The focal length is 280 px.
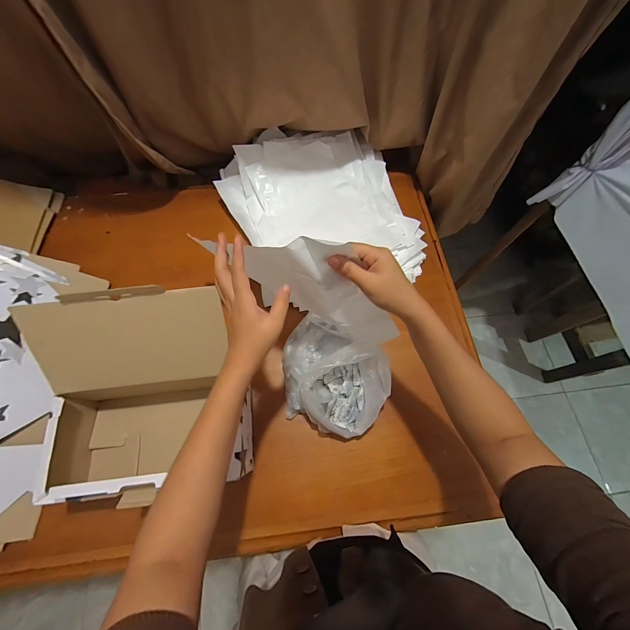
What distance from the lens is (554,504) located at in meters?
0.238

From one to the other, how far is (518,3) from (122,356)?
0.758 metres

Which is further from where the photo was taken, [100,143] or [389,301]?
[100,143]

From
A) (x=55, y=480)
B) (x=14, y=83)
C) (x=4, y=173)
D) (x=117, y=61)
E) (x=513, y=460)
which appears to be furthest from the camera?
(x=4, y=173)

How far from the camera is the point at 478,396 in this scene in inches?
12.55

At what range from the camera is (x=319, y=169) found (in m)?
0.689

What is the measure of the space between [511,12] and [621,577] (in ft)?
2.127

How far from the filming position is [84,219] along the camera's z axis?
0.672 metres

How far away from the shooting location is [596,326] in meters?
1.033

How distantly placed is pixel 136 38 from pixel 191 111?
0.411 feet

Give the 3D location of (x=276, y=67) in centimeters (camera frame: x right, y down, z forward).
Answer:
(-6.5, -41.7, 47.6)

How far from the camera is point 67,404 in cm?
44.2

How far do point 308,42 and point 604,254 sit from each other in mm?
741

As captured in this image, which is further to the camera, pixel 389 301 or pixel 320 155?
pixel 320 155

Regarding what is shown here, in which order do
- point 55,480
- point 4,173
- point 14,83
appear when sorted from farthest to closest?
point 4,173 > point 14,83 > point 55,480

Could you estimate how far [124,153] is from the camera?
0.589 meters

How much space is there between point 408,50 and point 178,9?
0.383m

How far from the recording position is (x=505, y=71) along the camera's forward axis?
0.451 m

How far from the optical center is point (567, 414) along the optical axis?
3.883 feet

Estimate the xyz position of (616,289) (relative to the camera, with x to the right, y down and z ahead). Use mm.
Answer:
(659, -55, 618)

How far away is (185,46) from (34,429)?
691mm

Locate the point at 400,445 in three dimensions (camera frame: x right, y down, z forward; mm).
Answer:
(148, 228, 492)

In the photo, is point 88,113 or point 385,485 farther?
point 88,113
